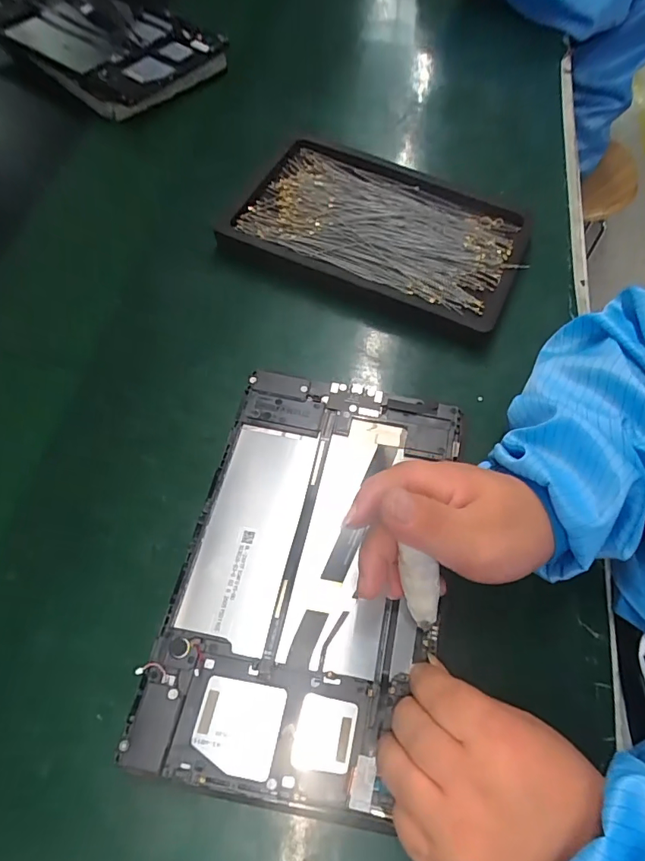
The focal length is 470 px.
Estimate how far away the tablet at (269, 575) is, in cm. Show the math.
Edge pixels: (355, 383), (246, 802)
Actual span ≈ 25.5 cm
Apparent span = √((355 - 246)² + (802 - 383)²) = 433 px
Distance from the camera = focal length × actual span / apparent span = 470 × 25.5 / 433 = 27.7 cm
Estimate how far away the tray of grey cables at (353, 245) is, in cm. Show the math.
Edge pixels: (259, 182), (515, 280)
Actual span ≈ 24.0 cm
Apparent span = √((515 - 259)² + (280 - 182)²) = 274 px
Distance from the camera = focal length × actual span / apparent span = 470 × 24.0 / 274 = 41.2 cm
